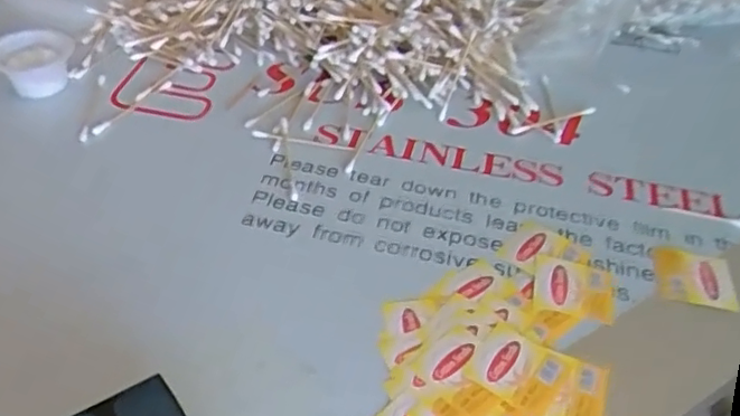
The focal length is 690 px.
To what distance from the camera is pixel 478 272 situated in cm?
38.6

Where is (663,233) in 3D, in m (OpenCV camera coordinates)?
(0.179, 0.015, 0.422)

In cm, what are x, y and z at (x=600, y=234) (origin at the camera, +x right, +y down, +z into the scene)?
(13.9, 1.6, 41.6)

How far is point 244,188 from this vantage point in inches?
16.55

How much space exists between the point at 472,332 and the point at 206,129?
0.742ft

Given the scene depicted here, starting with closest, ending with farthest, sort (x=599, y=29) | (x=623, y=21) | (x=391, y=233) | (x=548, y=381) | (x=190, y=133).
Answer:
1. (x=548, y=381)
2. (x=391, y=233)
3. (x=190, y=133)
4. (x=599, y=29)
5. (x=623, y=21)

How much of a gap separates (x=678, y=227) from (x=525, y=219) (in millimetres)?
97

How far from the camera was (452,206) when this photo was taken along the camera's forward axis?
1.389 ft

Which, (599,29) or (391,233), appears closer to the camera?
(391,233)

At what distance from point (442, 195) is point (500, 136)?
0.263ft

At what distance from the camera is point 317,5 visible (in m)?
0.500

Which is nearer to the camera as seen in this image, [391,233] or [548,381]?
[548,381]

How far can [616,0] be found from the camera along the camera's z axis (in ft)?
1.778

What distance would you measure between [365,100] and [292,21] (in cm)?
8.5

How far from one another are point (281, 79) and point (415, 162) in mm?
130

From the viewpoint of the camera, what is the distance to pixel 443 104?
0.491 m

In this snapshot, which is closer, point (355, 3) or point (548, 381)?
point (548, 381)

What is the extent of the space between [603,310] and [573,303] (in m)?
0.017

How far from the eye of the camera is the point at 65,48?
47.5 cm

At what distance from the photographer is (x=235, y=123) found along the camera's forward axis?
0.461 metres

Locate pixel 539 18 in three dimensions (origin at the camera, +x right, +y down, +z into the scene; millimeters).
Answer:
(134, -150, 546)

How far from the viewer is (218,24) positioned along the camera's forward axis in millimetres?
534

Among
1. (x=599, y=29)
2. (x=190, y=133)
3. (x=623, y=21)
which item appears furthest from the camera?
(x=623, y=21)
